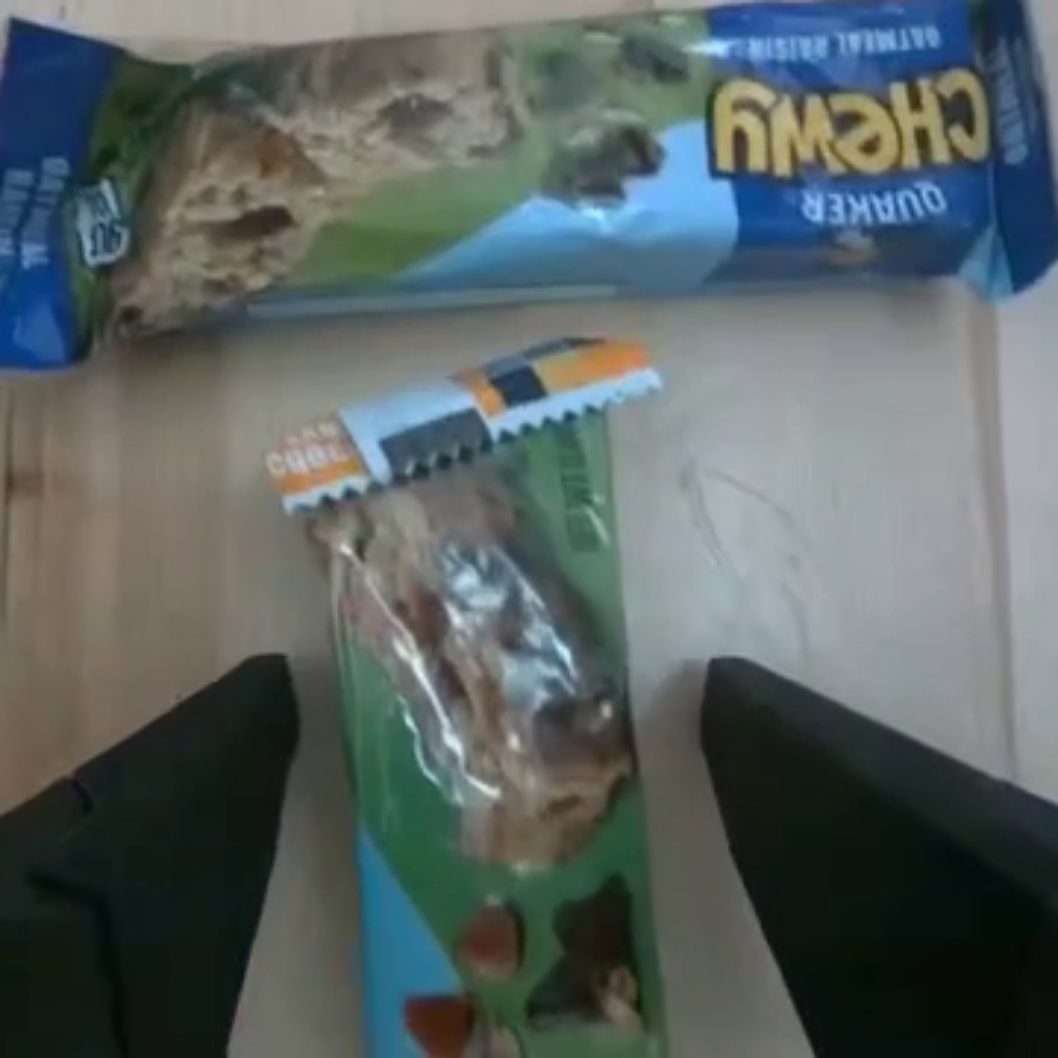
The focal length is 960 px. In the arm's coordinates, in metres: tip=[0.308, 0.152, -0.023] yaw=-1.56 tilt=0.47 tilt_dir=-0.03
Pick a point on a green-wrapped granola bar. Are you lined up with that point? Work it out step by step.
Green-wrapped granola bar: pixel (489, 692)
Where the gripper would land: (500, 700)
Offset right in the image ≈ -0.003 m
Offset up in the image ≈ 0.001 m
Image right, in the arm's axes = (cos(yaw), sin(yaw)) = (cos(-1.56), sin(-1.56)) = (0.011, -1.000)
Image up, in the arm's axes = (-sin(yaw), cos(yaw)) = (1.000, 0.011)
Move = offset right × image right + offset up × image up = -0.003 × (0.011, -1.000) + 0.001 × (1.000, 0.011) = (0.001, 0.003) m
New position = tip + move = (0.308, 0.152) + (0.001, 0.003) = (0.309, 0.155) m
Distance to move = √(0.001² + 0.003²) = 0.003 m
Lined up (within 0.02 m)? 0.003 < 0.02, so yes
